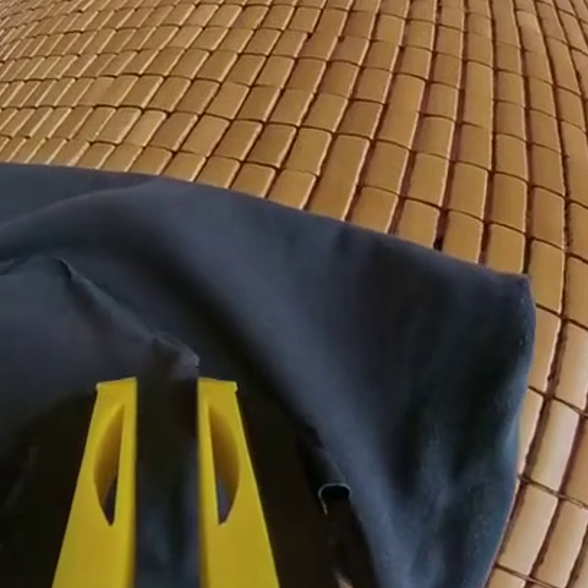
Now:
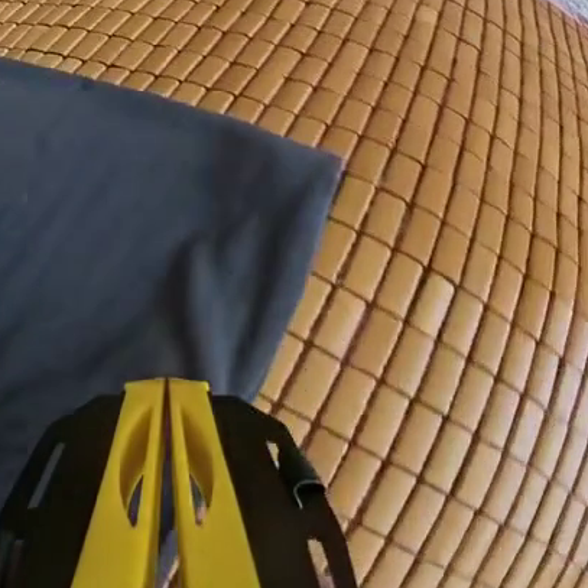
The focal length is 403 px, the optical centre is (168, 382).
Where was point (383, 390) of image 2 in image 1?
out of view
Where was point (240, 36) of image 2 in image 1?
[350, 66]
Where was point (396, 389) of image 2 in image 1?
out of view
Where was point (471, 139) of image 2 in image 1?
out of view
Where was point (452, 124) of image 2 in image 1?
out of view
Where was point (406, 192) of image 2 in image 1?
out of view
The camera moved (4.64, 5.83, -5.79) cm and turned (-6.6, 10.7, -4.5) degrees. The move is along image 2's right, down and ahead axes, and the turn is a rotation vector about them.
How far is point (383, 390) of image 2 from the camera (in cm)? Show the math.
In image 1: out of view, so can't triangulate
Estimated depth: about 22.0 cm
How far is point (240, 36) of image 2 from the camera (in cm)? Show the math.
In image 1: (350, 66)
Lens distortion: too large to triangulate
Estimated depth: about 27.8 cm
